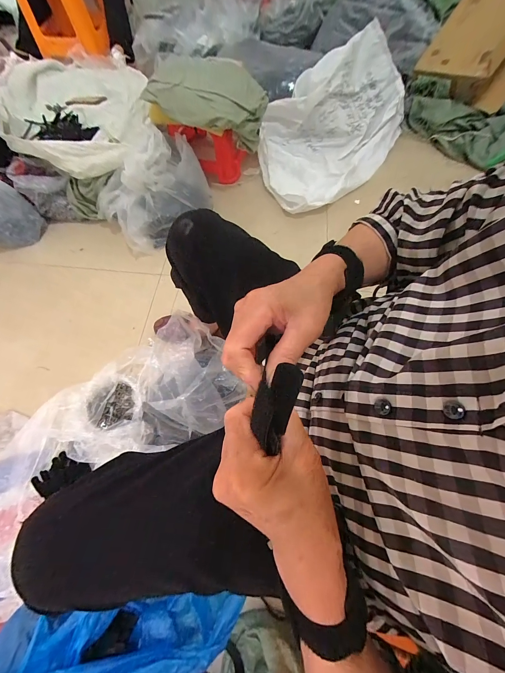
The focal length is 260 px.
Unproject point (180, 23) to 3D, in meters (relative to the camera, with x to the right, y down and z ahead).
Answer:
(-0.369, -1.613, 1.363)

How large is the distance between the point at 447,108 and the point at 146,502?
5.760ft

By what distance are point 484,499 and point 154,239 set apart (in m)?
1.093

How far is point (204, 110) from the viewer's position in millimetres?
887

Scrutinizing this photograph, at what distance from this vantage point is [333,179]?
3.661 ft

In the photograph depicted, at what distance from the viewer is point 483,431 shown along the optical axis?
0.155 metres

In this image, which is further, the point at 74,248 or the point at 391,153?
the point at 391,153

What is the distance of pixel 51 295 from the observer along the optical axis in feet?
3.219

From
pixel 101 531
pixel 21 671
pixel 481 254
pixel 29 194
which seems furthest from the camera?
pixel 29 194

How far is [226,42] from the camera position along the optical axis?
123.2cm

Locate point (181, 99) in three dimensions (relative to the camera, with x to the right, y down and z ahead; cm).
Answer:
(-23.6, -78.6, 87.9)

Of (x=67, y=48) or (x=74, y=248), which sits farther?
(x=67, y=48)

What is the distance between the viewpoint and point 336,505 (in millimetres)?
248

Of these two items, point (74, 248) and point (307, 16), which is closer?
point (74, 248)

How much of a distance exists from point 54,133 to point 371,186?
1317mm

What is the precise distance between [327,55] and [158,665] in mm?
1865

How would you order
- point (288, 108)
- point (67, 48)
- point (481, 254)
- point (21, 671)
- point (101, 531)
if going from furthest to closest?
point (67, 48) > point (288, 108) > point (21, 671) > point (101, 531) > point (481, 254)

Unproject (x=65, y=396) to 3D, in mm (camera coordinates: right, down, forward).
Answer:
(-554, 179, 783)

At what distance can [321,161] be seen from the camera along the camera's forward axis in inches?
45.27

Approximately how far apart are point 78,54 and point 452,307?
7.571ft

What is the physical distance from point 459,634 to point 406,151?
60.00 inches

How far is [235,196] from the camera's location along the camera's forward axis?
1128 mm

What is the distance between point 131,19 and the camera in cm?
166.3
